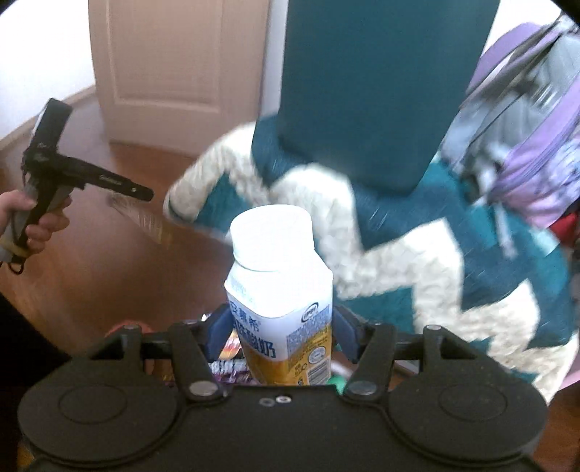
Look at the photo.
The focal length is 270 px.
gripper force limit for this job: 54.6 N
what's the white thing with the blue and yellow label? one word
bottle
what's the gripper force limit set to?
54.6 N
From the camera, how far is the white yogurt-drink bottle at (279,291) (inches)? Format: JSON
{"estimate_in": 4}
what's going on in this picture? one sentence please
a black gripper is holding a white bottle with a blue and yellow label above a wooden floor, with a zigzag-patterned cloth behind it and a hand holding a black device on the left.
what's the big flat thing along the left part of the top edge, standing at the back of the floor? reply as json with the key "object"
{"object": "door"}
